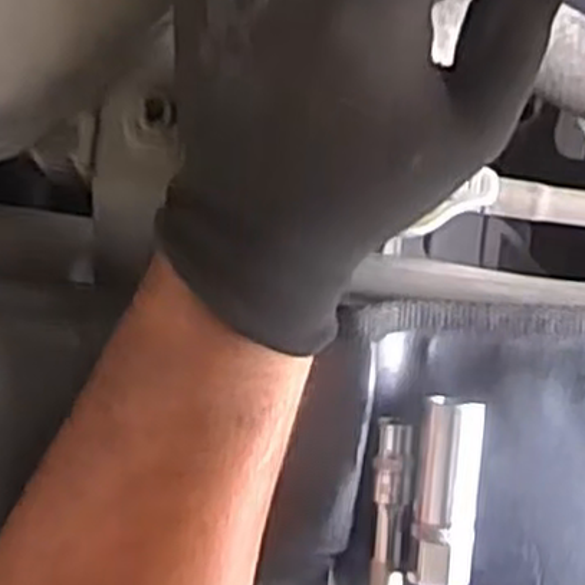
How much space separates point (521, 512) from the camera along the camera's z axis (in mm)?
374

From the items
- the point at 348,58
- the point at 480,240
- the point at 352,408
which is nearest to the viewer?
the point at 348,58

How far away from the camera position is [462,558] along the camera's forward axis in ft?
1.172

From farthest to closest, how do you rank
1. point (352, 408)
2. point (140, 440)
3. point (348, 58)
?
point (352, 408) > point (140, 440) > point (348, 58)

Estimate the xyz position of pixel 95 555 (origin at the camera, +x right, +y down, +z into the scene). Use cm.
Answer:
(-5.8, 7.8, 30.9)

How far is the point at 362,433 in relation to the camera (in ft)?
1.177

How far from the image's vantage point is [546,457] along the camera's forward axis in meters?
0.372

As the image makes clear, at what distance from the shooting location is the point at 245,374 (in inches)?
12.12

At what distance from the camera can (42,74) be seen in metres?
0.327

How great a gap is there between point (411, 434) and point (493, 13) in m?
0.146

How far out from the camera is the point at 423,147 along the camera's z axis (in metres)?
0.287

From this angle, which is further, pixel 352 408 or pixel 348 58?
pixel 352 408

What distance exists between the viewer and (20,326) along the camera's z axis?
1.147 ft

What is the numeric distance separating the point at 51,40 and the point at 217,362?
109 mm

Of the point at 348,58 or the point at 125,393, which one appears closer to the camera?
the point at 348,58

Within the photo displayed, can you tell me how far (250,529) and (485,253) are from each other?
296 millimetres

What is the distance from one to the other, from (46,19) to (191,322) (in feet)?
0.327

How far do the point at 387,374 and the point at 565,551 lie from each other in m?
0.096

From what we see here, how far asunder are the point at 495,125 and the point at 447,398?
112 mm

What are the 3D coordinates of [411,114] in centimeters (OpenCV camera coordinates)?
(3.2, -4.8, 27.9)

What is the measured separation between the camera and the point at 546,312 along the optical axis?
37.0cm

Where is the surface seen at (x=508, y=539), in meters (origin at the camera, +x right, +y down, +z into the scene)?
(0.080, 0.092, 0.375)

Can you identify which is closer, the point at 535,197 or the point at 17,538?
the point at 17,538
